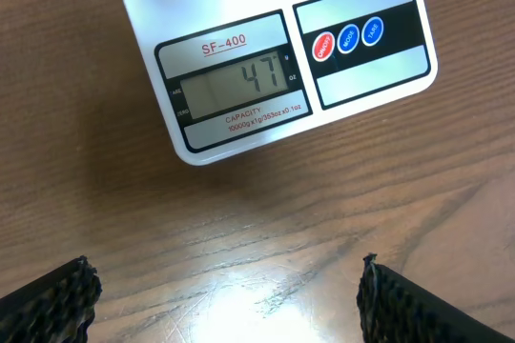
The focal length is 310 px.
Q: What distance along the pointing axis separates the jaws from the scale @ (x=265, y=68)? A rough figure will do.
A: Looks like 0.09 m.
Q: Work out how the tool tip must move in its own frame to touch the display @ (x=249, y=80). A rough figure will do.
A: Shift 0.01 m right, 0.05 m up and 0.09 m forward.
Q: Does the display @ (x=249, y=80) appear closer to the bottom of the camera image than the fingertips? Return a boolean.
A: False.
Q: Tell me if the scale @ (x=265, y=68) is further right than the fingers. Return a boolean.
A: true
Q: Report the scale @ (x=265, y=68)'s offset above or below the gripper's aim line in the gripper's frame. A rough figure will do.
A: The TCP, moving up or down in gripper coordinates to center on the scale @ (x=265, y=68), needs to go 0.05 m up.
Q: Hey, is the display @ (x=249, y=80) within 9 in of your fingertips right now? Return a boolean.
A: true
